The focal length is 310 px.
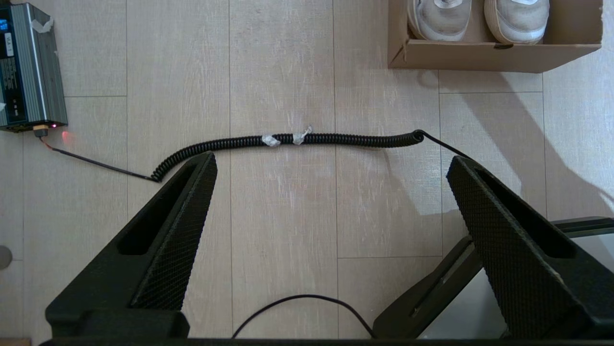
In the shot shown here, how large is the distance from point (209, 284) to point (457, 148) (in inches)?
22.37

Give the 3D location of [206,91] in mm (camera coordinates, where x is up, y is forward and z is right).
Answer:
(175, 633, -206)

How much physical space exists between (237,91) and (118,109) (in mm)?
247

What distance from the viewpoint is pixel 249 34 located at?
0.634 metres

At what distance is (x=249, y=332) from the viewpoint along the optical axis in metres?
0.620

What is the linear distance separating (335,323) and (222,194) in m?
0.342

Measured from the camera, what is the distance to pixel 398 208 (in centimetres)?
62.2

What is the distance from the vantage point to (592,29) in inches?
20.24

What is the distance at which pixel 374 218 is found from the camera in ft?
2.042

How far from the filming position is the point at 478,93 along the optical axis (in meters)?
0.625

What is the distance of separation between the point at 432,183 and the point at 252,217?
0.368 metres

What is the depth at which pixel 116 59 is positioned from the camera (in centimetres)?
63.4

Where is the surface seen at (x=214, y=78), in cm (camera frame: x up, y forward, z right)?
(20.0, 63.3, -18.9)

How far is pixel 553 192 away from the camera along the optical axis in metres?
0.619

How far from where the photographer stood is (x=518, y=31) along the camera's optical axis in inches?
22.17

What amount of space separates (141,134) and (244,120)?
21.2cm

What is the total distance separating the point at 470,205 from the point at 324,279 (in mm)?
541

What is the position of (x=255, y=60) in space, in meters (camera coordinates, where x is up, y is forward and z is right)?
(0.237, 0.633, -0.106)
